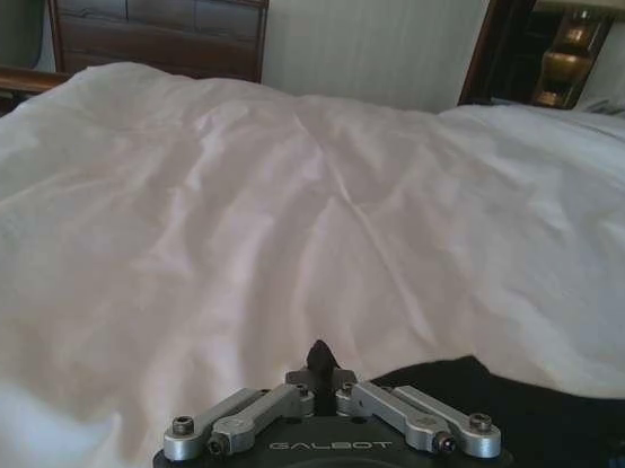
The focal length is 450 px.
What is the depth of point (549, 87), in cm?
213.9
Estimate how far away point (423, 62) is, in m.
3.212
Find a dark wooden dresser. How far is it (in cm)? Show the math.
Location: (196, 38)
Edge pixels: (54, 41), (263, 41)
Size in the image = 263 − 54 = 209 px
Actual size ≈ 113.7 cm
Depth = focal length × actual size ÷ size in the image = 450 × 113.7 ÷ 209 = 244.8 cm
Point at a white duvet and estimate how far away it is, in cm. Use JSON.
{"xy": [151, 236], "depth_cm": 40.7}
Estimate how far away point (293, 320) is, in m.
0.317
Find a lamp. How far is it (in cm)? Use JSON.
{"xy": [568, 62], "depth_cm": 202.8}
